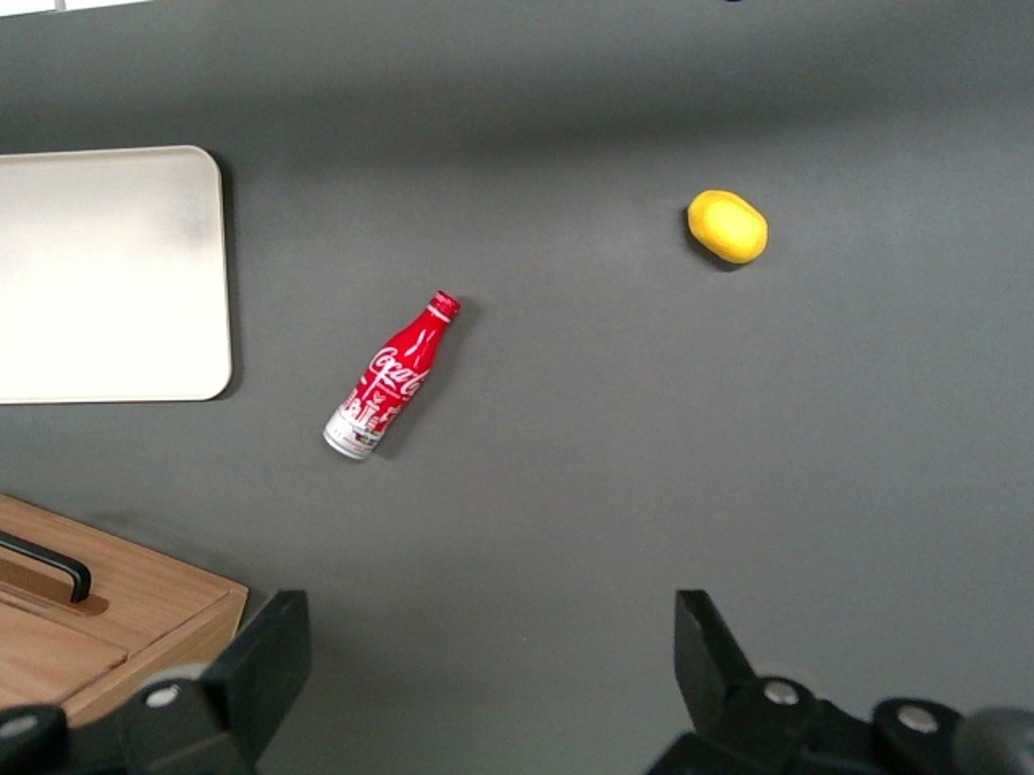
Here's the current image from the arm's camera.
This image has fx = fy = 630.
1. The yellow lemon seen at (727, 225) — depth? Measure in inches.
That's 23.2 in.
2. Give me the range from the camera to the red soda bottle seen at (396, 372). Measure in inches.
Estimated at 24.1 in.
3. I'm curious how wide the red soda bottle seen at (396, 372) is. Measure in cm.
It's about 5.1 cm across.
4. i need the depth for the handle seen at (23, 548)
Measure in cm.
Estimated at 57.9 cm.
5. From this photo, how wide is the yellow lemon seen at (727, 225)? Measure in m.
0.055 m
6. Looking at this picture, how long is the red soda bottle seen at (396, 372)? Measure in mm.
About 193 mm.
